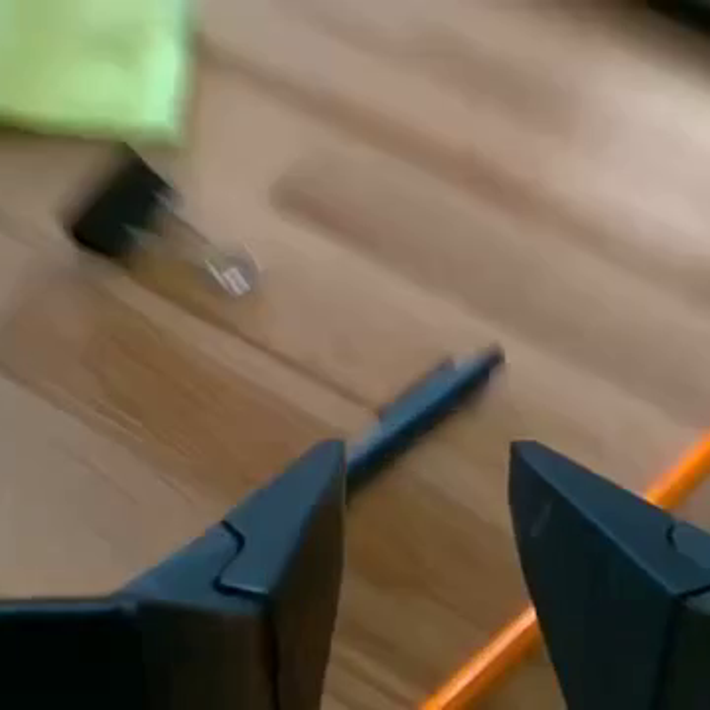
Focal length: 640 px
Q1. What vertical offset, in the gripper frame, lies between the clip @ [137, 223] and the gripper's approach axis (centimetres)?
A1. 2.2 centimetres up.

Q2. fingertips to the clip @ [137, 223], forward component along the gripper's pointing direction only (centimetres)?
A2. Around 11.8 centimetres.

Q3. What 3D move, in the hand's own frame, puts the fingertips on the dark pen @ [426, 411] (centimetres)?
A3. 0.5 centimetres right, 3.0 centimetres down, 8.4 centimetres forward.

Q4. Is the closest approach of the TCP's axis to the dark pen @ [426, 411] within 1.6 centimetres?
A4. No.

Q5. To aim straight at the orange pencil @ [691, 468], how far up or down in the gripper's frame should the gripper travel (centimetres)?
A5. 4.8 centimetres down.

